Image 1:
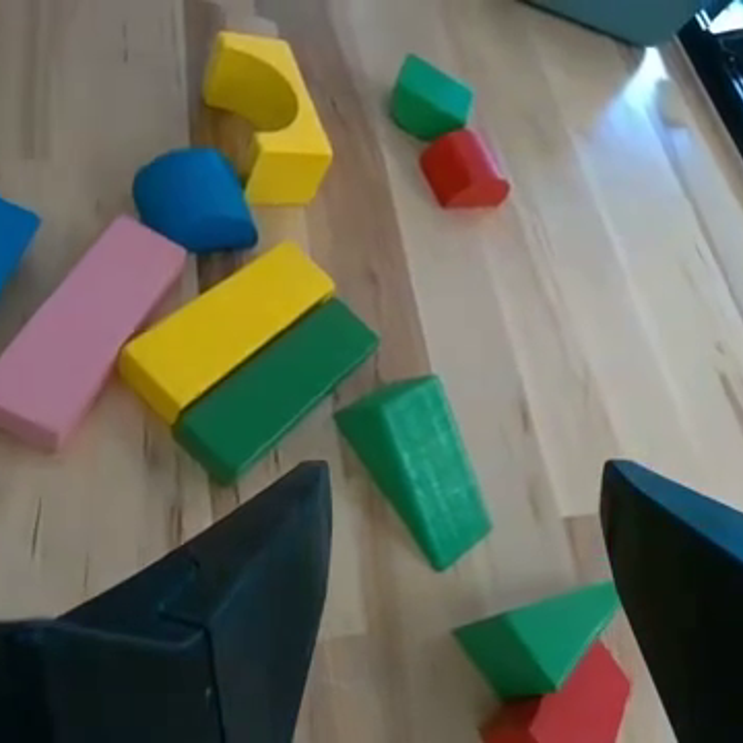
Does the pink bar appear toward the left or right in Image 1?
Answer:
Left
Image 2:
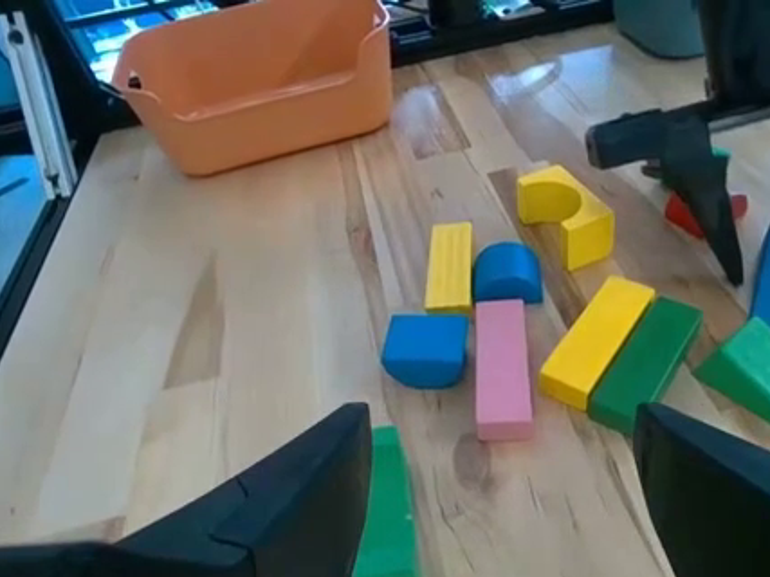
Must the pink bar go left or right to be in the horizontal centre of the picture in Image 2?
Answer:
Left
